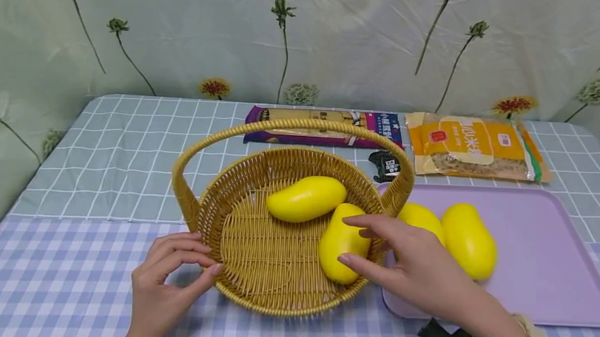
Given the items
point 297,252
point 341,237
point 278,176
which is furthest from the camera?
point 278,176

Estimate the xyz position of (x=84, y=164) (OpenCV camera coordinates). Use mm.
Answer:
(-371, -9, 604)

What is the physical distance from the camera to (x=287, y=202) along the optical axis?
0.518m

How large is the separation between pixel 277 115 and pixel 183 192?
30.7 cm

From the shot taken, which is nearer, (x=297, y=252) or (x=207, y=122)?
(x=297, y=252)

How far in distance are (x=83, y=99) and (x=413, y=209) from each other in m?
0.687

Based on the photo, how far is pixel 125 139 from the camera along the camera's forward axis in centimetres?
63.9

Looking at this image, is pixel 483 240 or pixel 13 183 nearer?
pixel 483 240

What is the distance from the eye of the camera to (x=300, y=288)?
1.590 feet

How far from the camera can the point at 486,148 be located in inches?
23.40

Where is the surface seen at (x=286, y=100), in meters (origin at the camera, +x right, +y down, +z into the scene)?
(-0.028, -0.158, 0.707)

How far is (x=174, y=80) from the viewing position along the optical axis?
726 mm

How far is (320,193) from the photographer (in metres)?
0.526

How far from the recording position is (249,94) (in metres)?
0.720

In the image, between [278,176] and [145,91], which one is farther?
[145,91]

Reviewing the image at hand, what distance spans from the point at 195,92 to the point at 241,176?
31.2 cm

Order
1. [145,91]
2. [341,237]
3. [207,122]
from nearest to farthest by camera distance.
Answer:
[341,237] < [207,122] < [145,91]

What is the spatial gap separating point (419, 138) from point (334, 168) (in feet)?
0.640

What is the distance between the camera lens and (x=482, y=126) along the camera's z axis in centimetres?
62.2

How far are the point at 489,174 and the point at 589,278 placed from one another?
7.96 inches

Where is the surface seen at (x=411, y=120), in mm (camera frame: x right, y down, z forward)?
(218, -103, 663)

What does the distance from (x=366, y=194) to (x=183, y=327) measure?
30.6 cm

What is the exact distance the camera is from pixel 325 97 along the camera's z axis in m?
0.714
